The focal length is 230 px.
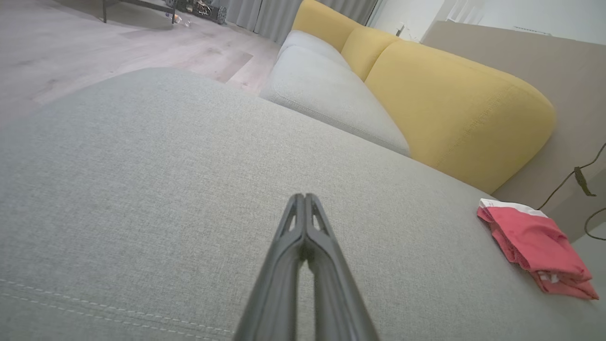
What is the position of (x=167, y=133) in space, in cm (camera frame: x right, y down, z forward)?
(-17.1, -6.0, 29.3)

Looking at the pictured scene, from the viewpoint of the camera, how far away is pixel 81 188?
20.3 centimetres

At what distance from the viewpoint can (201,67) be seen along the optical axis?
4.992 feet

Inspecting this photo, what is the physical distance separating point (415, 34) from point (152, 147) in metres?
2.226

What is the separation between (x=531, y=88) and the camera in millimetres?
670

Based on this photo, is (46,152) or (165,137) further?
(165,137)

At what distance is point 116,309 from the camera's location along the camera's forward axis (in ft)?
0.546

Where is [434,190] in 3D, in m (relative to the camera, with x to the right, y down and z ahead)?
(0.275, 0.020, 0.478)

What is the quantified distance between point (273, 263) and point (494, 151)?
920 mm

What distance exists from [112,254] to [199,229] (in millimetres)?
68

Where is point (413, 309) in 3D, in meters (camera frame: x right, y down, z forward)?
(0.125, 0.145, 0.256)

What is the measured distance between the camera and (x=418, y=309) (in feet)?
0.845

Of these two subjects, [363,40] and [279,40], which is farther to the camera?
[279,40]

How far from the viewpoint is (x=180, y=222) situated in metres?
0.218

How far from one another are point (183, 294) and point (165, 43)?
1.952m

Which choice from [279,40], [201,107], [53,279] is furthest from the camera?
[279,40]

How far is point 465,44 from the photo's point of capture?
127.4cm

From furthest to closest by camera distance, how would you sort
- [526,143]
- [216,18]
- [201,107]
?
[216,18]
[526,143]
[201,107]

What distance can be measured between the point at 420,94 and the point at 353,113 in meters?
0.401

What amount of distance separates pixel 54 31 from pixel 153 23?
0.855 m

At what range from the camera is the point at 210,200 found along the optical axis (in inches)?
9.63

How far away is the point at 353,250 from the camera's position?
274 millimetres

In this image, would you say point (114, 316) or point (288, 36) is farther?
point (288, 36)
